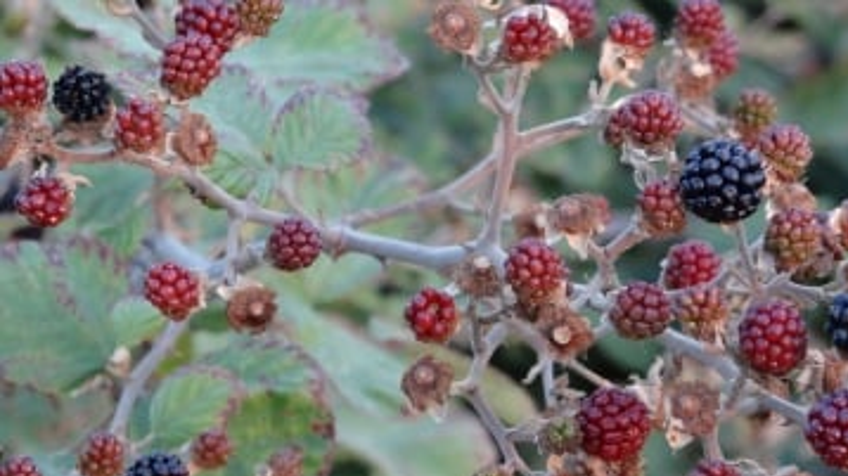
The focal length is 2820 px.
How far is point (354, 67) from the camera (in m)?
0.638
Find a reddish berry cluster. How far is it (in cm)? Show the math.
Position in the image: (645, 121)
Opposite edges: (605, 129), (681, 114)
Size in the image = sqrt((681 - 605)^2 + (129 - 114)^2) = 77 px
Physical size: about 1.4 cm
Depth = focal length * physical size / size in the image = 2820 * 1.4 / 77 = 51.3 cm
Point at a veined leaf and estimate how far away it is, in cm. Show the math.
Position in the image: (318, 131)
Opposite edges: (271, 140), (368, 124)
Size in the image = sqrt((368 - 271)^2 + (140 - 124)^2) = 98 px
Physical size: about 2.1 cm
Depth = focal length * physical size / size in the image = 2820 * 2.1 / 98 = 60.4 cm
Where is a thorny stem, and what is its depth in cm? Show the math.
Position in the image: (503, 159)
Opposite edges: (486, 249), (517, 72)
Size in the image = sqrt((517 - 486)^2 + (249 - 72)^2) = 180 px
Physical size: about 3.4 cm
Depth = focal length * physical size / size in the image = 2820 * 3.4 / 180 = 53.3 cm
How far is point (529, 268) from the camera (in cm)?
50.1
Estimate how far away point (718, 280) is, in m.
0.516
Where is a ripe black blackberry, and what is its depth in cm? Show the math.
Position in the image: (721, 181)
Opposite edges: (685, 169), (761, 197)
Size in the image = sqrt((761 - 685)^2 + (197 - 169)^2) = 81 px
Physical size: about 1.4 cm
Depth = focal length * physical size / size in the image = 2820 * 1.4 / 81 = 48.7 cm
